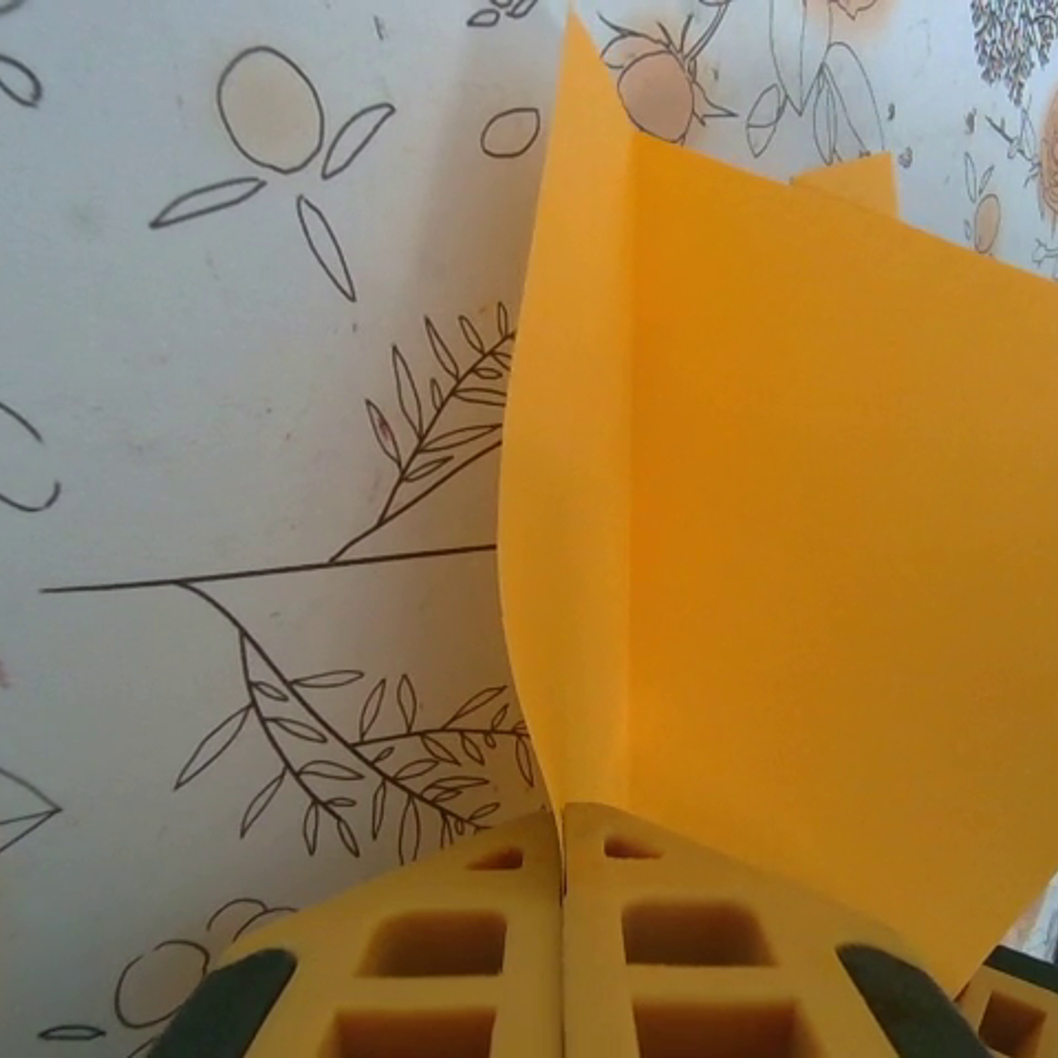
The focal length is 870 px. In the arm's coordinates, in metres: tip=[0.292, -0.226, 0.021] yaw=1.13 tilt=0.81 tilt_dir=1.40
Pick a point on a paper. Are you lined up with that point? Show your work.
Paper: at (880, 519)
Where the gripper would land if it went straight down: (484, 805)
Error right in the image ≈ 0.030 m
Error up in the image ≈ 0.034 m
Image right, in the arm's axes = (cos(yaw), sin(yaw)) = (cos(1.13), sin(1.13)) = (0.427, 0.904)
Image up, in the arm's axes = (-sin(yaw), cos(yaw)) = (-0.904, 0.427)
Move = error right × image right + error up × image up = 0.030 × (0.427, 0.904) + 0.034 × (-0.904, 0.427) = (-0.018, 0.042) m
Target = tip + move = (0.292, -0.226) + (-0.018, 0.042) = (0.274, -0.184) m
Length of the move = √((-0.018)² + 0.042²) = 0.046 m
Lined up (within 0.02 m)? 0.046 ≥ 0.02, so no
